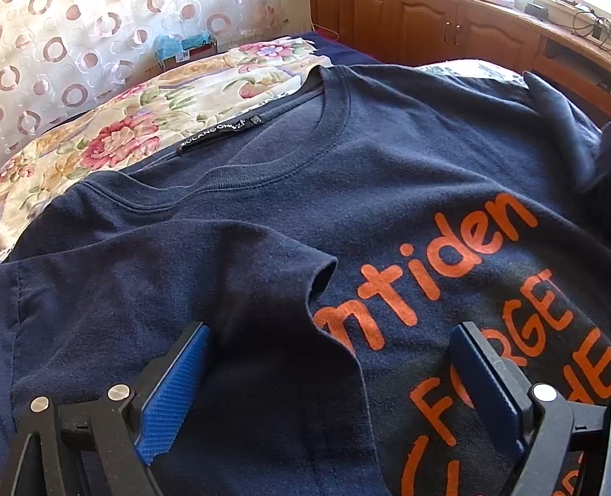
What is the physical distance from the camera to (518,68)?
2.842ft

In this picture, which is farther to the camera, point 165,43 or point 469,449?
point 165,43

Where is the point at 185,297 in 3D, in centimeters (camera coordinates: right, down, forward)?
(-4.7, 1.9, 11.8)

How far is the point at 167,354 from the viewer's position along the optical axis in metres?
0.087

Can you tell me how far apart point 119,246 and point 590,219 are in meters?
0.254

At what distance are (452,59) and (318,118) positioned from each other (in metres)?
1.328

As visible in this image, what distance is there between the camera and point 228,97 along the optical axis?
2.678ft

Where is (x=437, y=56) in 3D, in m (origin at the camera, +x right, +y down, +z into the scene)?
(0.583, -0.871, 1.170)

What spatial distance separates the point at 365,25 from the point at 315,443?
1861 mm

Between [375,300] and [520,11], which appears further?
[520,11]

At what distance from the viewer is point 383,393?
0.333ft

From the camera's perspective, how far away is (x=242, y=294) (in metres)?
0.107

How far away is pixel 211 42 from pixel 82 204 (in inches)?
65.70

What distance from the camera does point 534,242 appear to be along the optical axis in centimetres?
12.7

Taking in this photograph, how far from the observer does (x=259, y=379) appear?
0.323ft

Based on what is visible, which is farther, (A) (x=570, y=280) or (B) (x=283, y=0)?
(B) (x=283, y=0)

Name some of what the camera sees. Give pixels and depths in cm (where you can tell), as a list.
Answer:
- floral quilt [158, 119]: 78.9 cm
- navy T-shirt [390, 216]: 14.3 cm
- patterned curtain [81, 10]

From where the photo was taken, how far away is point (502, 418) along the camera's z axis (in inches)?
2.42
